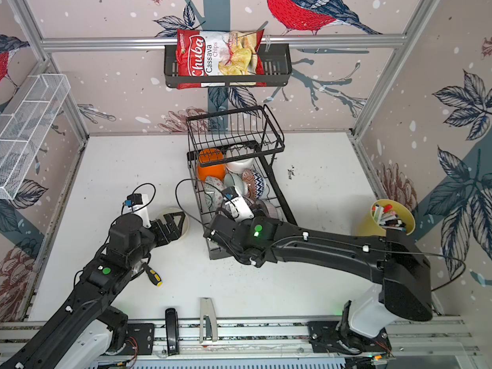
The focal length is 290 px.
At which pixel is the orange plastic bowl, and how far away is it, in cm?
(211, 162), 81.7 cm
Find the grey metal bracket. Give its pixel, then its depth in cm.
(206, 306), 77.8 cm
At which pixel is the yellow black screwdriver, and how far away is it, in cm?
(153, 276), 83.0 cm
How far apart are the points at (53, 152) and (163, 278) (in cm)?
58.9
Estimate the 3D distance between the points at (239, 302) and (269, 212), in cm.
26.4
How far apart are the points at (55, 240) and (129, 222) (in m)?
0.47
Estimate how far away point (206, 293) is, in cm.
83.2
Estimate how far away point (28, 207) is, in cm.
91.5
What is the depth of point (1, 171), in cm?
71.6
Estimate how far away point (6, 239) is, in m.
0.81
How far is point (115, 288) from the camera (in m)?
0.57
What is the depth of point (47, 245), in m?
0.97
